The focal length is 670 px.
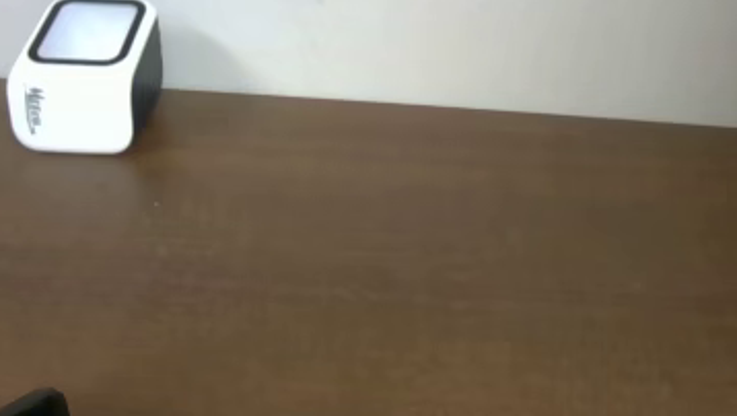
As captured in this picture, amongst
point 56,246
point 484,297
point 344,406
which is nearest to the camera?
point 344,406

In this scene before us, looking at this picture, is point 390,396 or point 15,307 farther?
point 15,307

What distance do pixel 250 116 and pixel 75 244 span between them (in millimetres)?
214

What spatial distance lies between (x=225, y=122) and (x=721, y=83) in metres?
0.449

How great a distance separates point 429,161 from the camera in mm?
534

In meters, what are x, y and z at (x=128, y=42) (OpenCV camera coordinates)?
(-0.186, -0.129, 0.525)

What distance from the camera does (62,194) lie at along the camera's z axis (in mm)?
473

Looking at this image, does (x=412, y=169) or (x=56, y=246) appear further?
(x=412, y=169)

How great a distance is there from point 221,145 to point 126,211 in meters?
0.111

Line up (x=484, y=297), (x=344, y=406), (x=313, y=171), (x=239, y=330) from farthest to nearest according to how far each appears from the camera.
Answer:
(x=313, y=171)
(x=484, y=297)
(x=239, y=330)
(x=344, y=406)

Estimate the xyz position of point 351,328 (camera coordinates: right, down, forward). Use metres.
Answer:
(-0.009, 0.065, 0.365)

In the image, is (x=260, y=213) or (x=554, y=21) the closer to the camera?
(x=260, y=213)

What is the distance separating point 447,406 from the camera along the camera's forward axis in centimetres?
32.0

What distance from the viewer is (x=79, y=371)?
33.2 centimetres

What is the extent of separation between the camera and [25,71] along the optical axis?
49.9cm

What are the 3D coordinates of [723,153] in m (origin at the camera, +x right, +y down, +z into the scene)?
(0.315, -0.048, 0.572)

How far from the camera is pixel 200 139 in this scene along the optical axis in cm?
55.4

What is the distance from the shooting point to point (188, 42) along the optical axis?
0.613 m

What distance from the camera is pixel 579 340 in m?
0.361

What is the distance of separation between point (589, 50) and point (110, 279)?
436 millimetres

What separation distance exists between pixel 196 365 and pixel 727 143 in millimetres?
503

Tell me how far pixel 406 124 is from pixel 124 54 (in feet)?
0.782

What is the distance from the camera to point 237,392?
32.4 centimetres
